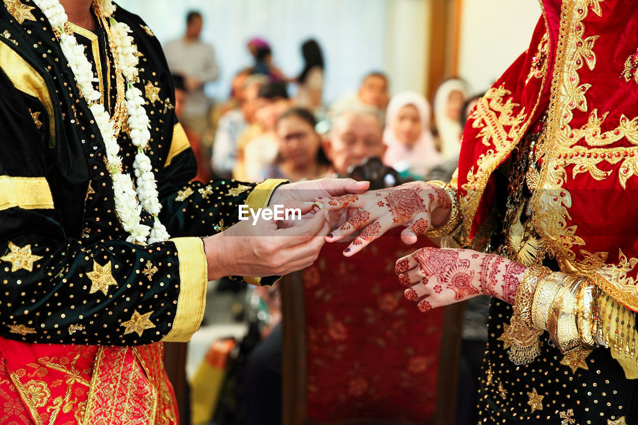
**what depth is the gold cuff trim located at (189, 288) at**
108.3 centimetres.

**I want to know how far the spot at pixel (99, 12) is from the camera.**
118.6 centimetres.

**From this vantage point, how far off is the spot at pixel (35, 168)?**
102.2 centimetres.

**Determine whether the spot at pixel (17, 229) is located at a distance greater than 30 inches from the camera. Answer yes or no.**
Yes.

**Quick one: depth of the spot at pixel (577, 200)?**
107.2 centimetres.

